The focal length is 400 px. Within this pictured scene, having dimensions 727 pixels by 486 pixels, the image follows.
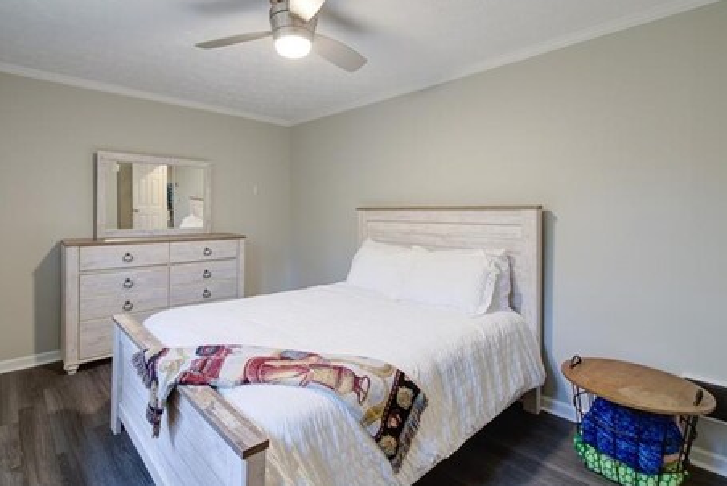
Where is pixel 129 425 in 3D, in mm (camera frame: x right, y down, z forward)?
(-1207, 921, 2084)

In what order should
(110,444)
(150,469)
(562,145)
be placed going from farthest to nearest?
(562,145) > (110,444) > (150,469)

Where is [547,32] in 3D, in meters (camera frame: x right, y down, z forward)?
(1.09, -1.27, 2.40)

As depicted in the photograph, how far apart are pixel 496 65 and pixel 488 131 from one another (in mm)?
459

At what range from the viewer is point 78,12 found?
1944mm

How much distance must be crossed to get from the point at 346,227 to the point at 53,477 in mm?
2818

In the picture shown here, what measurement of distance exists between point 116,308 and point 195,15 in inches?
90.1

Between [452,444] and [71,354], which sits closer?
[452,444]

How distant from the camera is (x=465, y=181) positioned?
3.10 meters

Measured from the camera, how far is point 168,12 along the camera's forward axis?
6.47 feet

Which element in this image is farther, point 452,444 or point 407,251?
point 407,251

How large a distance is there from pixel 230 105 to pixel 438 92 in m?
2.06

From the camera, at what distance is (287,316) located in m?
2.32

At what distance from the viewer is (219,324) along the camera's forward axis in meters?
2.12

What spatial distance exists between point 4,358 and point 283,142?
3202 mm

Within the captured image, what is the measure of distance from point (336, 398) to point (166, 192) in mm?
3043

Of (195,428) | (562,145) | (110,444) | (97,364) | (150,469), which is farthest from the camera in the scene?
(97,364)

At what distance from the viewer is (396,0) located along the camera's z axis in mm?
1956

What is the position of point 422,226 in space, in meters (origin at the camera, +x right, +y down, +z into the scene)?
(0.45, -0.15, 3.24)

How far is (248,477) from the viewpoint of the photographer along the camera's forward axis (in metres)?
1.11

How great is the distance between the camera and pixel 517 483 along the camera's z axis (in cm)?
208

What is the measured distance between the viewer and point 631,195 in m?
2.38

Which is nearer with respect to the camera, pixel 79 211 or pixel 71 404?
pixel 71 404
